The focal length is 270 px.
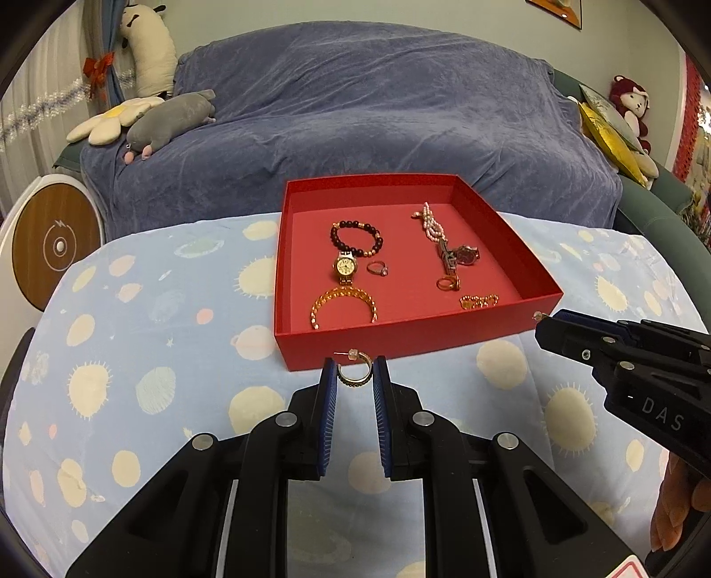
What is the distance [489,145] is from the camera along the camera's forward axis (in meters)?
0.712

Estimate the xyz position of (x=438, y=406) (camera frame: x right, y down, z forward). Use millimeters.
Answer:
(60, 79, 185)

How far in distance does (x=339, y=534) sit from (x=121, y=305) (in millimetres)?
328

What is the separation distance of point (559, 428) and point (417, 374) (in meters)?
0.135

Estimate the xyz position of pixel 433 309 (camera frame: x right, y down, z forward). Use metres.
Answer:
(0.071, 0.010, 0.247)

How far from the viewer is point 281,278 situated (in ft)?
0.714

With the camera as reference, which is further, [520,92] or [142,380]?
[520,92]

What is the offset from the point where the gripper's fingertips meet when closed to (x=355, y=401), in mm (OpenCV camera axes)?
(-1, 39, 58)

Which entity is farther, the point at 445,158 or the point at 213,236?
the point at 445,158

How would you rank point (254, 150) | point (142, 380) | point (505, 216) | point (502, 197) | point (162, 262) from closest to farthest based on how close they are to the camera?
point (142, 380) < point (162, 262) < point (505, 216) < point (254, 150) < point (502, 197)

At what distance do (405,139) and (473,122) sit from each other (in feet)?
1.296

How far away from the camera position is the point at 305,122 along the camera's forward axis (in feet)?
2.519

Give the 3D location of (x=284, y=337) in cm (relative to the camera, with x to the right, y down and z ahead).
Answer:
(-4.6, 2.5, 17.0)

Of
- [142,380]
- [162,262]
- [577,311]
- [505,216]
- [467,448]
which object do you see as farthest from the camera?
[505,216]

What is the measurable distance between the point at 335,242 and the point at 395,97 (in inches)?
37.68

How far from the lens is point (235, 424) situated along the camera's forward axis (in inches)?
6.75

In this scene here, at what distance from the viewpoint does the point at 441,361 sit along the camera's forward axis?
0.211 metres

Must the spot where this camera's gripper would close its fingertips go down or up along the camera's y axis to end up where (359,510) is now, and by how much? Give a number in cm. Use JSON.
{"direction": "down", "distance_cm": 9.7}

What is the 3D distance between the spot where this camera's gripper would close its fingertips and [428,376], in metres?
0.094

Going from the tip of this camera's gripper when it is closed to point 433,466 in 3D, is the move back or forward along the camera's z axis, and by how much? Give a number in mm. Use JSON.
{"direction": "back", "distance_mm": 71}

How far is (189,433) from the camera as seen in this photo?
0.162m

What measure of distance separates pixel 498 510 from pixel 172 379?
0.242 meters

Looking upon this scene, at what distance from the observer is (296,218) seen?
13.70 inches

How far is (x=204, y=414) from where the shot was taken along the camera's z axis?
6.85 inches

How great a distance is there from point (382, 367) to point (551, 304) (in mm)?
186

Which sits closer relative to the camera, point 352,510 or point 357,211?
point 352,510

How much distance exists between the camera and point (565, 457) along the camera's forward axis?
0.469 ft
